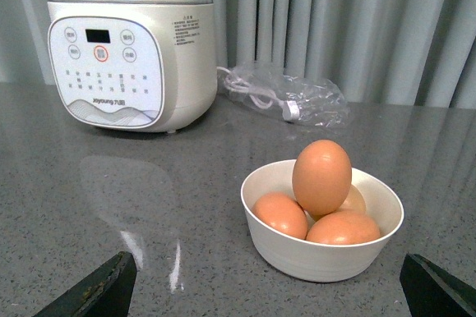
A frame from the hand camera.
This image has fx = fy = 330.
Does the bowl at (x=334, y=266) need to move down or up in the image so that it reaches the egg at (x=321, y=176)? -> up
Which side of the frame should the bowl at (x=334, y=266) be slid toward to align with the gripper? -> left
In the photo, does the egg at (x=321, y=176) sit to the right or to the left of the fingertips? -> right
